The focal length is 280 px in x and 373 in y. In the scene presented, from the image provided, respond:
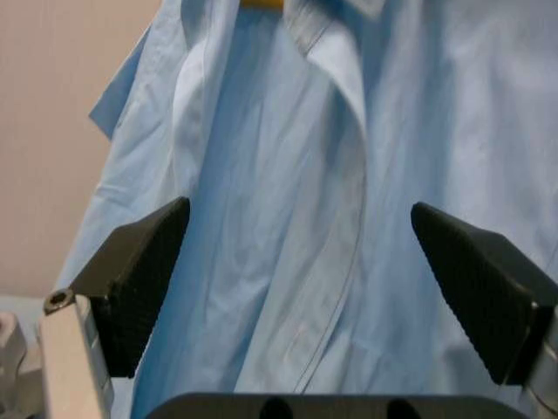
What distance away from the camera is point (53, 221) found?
44.2cm

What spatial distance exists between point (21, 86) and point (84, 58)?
0.288 feet

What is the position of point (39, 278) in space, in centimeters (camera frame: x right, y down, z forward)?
(-37.6, 8.0, 44.4)

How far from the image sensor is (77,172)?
1.464ft

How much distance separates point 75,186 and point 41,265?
107mm

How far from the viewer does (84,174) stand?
1.477 ft

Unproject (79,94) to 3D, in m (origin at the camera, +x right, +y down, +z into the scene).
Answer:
(-0.305, -0.135, 0.434)

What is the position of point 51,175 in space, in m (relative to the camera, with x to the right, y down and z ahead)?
(-0.348, -0.042, 0.434)

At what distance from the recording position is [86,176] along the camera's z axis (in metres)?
0.452

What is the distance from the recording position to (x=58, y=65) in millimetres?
418

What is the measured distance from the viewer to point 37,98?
415 millimetres

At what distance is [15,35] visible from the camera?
39.7cm

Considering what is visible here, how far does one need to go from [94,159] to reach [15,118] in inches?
4.13

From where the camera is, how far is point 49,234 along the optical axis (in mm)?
441

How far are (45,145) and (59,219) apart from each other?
8.7cm

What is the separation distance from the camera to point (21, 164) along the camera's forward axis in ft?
1.371

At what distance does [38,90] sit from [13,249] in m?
0.184
